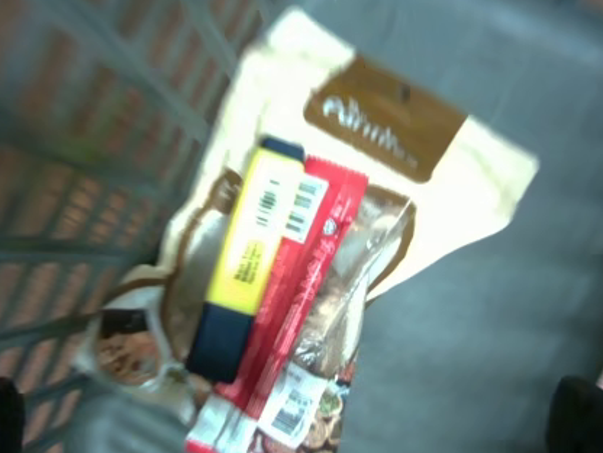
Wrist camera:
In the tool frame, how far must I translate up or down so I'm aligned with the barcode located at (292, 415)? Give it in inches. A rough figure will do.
down 4 in

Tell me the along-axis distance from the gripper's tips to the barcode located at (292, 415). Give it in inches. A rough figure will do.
4 in

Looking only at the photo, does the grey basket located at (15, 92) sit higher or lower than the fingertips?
higher

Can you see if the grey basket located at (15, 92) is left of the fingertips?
yes

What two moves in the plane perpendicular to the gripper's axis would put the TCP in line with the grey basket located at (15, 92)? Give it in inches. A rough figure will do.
left 3 in / up 2 in

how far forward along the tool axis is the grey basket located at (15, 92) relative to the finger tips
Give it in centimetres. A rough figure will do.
6 cm

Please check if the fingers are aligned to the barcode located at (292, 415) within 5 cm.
no

